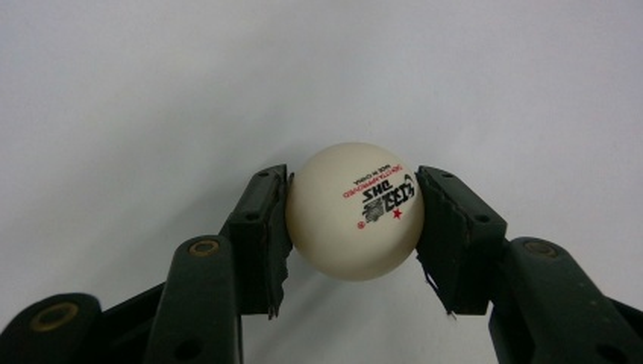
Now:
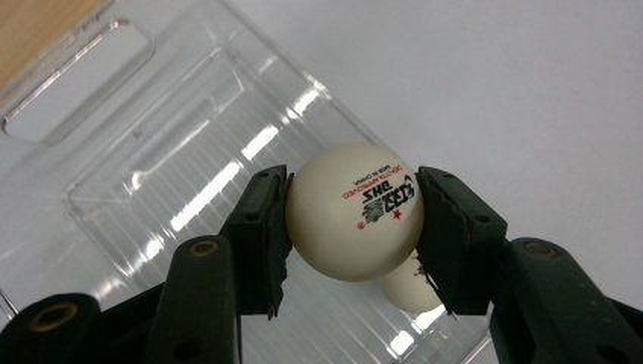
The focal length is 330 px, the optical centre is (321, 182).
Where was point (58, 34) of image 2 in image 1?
out of view
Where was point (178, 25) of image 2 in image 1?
out of view
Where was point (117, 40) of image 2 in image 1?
out of view
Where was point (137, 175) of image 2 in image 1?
out of view
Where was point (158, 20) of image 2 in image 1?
out of view
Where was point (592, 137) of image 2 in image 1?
out of view
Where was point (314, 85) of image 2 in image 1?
out of view
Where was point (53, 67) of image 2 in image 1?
out of view
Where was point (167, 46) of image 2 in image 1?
out of view
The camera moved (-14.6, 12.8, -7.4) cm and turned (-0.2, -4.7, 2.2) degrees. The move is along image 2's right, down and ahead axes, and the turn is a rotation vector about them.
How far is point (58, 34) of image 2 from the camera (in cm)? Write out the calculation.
In image 1: out of view, so can't triangulate
Estimated depth ~ 22.9 cm
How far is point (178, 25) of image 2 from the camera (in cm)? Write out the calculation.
In image 1: out of view, so can't triangulate
Estimated depth ~ 22.4 cm
